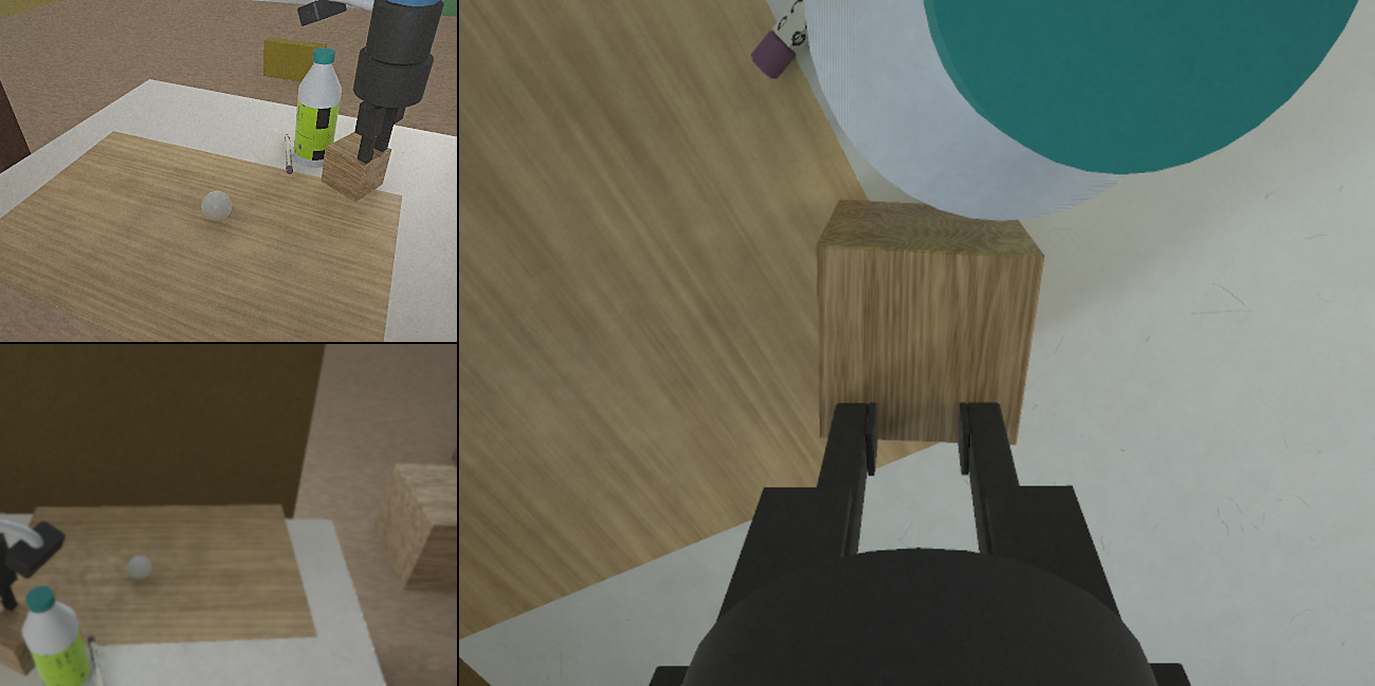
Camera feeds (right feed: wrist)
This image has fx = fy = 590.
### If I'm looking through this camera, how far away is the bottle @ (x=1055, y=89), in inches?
I'd say 1.7 in.

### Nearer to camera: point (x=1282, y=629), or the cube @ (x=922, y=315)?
Should be the cube @ (x=922, y=315).

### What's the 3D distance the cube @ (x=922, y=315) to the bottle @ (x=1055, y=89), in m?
That's roughly 0.131 m.

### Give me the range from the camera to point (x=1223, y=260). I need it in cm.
Looks like 23.4 cm.

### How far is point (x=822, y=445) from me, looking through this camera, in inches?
About 10.5 in from the camera.

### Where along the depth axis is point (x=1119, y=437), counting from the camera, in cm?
Depth: 26.9 cm.

